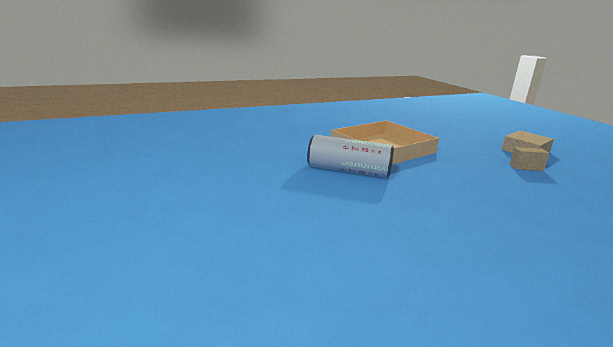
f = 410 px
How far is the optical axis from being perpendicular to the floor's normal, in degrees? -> ~23°
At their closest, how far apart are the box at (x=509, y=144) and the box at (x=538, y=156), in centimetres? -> ~4.2 centimeters
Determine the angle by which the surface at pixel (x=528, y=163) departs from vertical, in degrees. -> ~0°
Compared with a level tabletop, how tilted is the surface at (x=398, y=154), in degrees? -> ~90°
